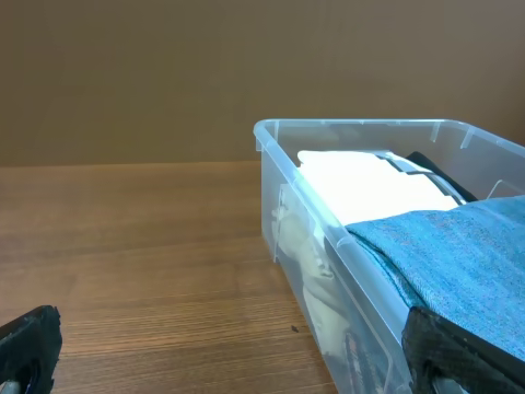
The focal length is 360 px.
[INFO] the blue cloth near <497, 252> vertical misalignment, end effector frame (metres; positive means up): -0.06
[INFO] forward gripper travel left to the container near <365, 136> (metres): 0.36
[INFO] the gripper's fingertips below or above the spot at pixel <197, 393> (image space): above
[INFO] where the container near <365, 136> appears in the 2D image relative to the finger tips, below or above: above
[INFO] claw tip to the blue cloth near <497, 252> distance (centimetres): 22
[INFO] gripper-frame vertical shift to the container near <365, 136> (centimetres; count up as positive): -5
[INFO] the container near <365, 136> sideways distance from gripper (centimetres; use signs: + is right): 16
